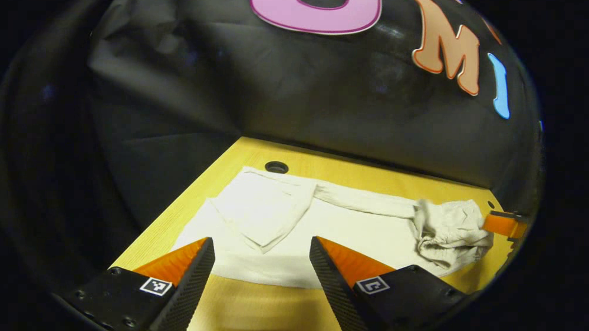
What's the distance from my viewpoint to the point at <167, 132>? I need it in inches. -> Somewhere near 16.0 inches.
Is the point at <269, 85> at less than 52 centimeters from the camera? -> Yes.
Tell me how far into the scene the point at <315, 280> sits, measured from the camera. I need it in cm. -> 19.5 centimeters, roughly.
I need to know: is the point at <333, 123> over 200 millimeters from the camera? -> Yes.
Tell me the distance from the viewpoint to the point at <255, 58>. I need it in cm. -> The depth is 34.2 centimeters.
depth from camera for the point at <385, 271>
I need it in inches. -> Roughly 3.4 inches from the viewpoint.
